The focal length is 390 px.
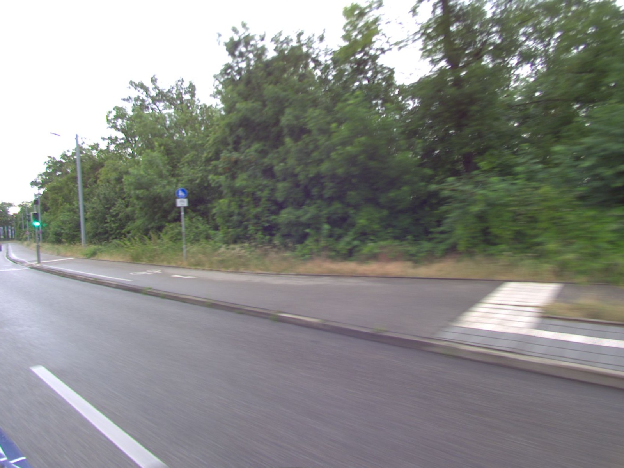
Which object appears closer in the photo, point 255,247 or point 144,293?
point 144,293

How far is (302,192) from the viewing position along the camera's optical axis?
1388 centimetres

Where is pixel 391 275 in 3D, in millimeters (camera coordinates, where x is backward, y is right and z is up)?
(-9781, 1964, -1000)

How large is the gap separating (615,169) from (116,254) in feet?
69.5

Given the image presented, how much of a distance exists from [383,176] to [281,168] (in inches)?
141

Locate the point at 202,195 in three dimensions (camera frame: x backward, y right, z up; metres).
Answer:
(-21.93, -6.25, 2.14)

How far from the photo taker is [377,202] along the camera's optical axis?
13.8 meters

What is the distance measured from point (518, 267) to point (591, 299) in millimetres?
3182

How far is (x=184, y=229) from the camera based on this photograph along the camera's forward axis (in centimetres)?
1907

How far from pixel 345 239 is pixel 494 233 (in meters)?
4.24

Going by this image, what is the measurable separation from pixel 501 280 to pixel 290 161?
7.97m

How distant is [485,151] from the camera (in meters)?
16.8

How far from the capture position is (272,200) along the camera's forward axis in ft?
47.3

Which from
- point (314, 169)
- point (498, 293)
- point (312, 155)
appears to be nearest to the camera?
point (498, 293)

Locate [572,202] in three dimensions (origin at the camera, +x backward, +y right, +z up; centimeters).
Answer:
(-889, 576, 67)

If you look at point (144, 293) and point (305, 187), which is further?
point (305, 187)

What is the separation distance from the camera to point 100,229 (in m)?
29.7

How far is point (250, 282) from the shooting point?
10.3 m

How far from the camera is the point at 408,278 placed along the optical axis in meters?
9.27

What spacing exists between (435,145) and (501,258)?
7.37 meters

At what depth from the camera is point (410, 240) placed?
46.7ft

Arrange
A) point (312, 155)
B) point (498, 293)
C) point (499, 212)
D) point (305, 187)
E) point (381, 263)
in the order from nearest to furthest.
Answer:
1. point (498, 293)
2. point (499, 212)
3. point (381, 263)
4. point (312, 155)
5. point (305, 187)

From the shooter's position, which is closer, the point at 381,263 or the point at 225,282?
the point at 225,282
